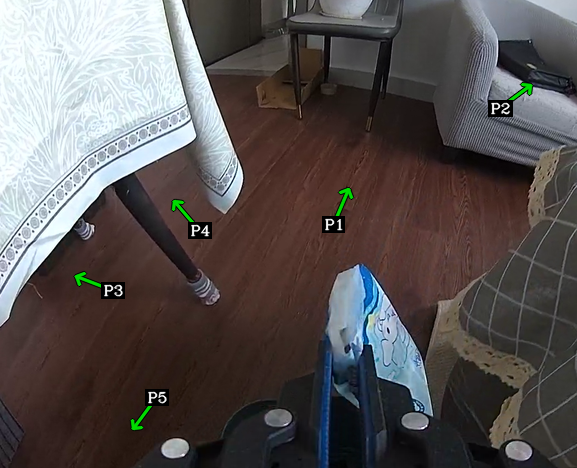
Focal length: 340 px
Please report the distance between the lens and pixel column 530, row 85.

Roughly 87 cm

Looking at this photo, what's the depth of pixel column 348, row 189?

Roughly 103 cm

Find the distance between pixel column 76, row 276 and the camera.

Roughly 86 cm

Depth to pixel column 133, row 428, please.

Roughly 56 cm

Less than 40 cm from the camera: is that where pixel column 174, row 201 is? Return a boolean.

False

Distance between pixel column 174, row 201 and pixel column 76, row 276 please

Roughly 39 cm

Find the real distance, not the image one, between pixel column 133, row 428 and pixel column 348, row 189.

Roughly 87 cm

